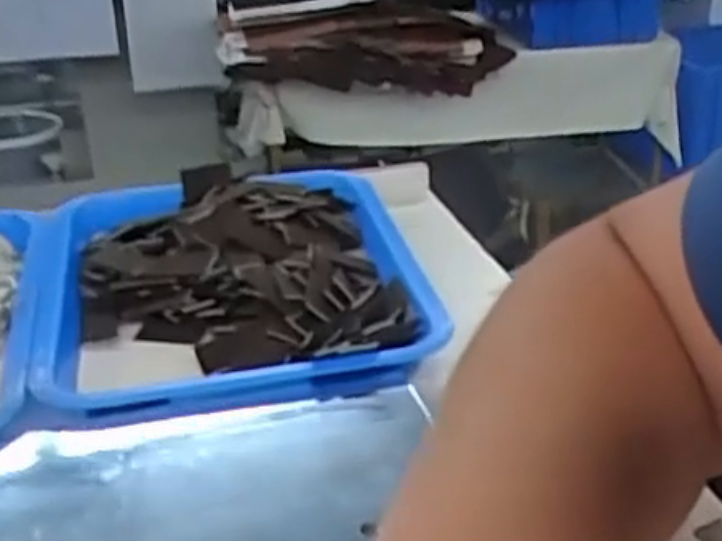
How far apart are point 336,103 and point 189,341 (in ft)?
5.65

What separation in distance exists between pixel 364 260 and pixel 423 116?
1749 mm

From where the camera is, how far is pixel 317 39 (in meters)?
2.20

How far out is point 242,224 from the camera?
66.2 cm

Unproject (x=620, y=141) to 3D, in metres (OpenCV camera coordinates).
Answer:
(0.659, -0.328, 2.463)

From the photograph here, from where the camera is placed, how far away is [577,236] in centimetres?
41.0

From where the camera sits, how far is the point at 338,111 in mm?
2285

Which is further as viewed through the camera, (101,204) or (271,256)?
(101,204)

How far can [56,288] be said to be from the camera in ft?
1.97

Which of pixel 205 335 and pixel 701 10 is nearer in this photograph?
pixel 205 335

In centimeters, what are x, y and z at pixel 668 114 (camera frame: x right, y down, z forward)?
(76.5, -39.0, 240.2)

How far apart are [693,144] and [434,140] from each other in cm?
67.8

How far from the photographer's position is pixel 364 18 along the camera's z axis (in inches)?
87.38

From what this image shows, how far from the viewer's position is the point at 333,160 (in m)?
2.76

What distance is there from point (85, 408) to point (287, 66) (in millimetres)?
1776

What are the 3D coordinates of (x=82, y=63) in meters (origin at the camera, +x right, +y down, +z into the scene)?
(-0.686, -0.515, 2.528)

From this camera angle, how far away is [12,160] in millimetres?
2613

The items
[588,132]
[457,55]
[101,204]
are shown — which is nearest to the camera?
[101,204]

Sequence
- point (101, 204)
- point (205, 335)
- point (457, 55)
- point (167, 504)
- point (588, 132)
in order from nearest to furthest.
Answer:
1. point (167, 504)
2. point (205, 335)
3. point (101, 204)
4. point (457, 55)
5. point (588, 132)

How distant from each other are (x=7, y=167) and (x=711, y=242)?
2.50 m

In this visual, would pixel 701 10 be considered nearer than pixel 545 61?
No

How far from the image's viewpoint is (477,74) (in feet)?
7.28

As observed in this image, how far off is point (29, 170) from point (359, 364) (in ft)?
7.48
